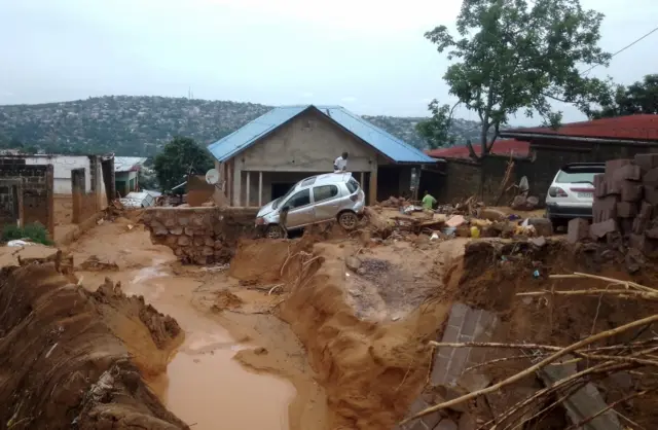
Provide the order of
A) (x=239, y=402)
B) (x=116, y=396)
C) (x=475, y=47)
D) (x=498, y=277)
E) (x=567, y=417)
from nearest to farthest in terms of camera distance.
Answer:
1. (x=567, y=417)
2. (x=116, y=396)
3. (x=498, y=277)
4. (x=239, y=402)
5. (x=475, y=47)

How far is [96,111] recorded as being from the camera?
78875mm

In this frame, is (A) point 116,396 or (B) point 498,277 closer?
(A) point 116,396

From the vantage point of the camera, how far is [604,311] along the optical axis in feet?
23.4

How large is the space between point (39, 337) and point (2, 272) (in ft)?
9.18

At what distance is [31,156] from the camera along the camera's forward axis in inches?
1040

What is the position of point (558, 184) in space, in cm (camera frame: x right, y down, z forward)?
(501, -66, 1266)

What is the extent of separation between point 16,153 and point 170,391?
2303 centimetres

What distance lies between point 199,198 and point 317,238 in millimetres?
15144

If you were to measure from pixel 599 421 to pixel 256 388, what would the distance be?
6155 millimetres

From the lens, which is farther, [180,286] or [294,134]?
[294,134]

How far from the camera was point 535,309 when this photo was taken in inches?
298

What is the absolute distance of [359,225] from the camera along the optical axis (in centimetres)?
1578

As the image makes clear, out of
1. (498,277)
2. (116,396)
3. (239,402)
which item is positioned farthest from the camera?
(239,402)

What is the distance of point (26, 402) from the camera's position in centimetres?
751

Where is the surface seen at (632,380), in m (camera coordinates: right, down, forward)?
(3.13, 1.70, 5.98)

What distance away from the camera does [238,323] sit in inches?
506

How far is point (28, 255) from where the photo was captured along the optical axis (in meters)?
12.2

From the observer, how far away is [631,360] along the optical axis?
2.41 metres

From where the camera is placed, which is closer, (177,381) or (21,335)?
(21,335)

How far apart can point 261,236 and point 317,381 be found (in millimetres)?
7301

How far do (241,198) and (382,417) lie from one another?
15970 mm

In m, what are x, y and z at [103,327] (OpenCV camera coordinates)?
(-3.31, 1.65, 8.53)
